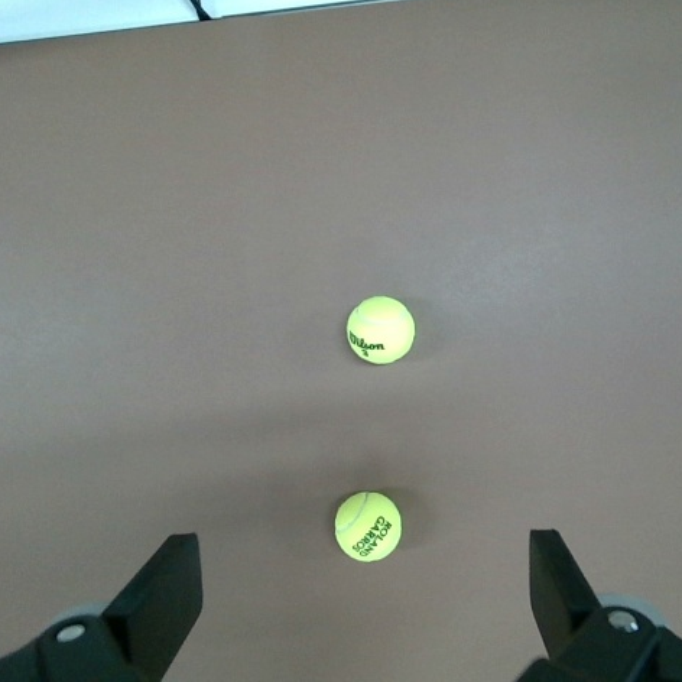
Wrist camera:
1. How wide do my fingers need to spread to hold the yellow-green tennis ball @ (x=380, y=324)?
Somewhere near 6.5 cm.
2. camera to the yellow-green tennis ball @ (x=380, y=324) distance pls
Somewhere near 53.8 cm.
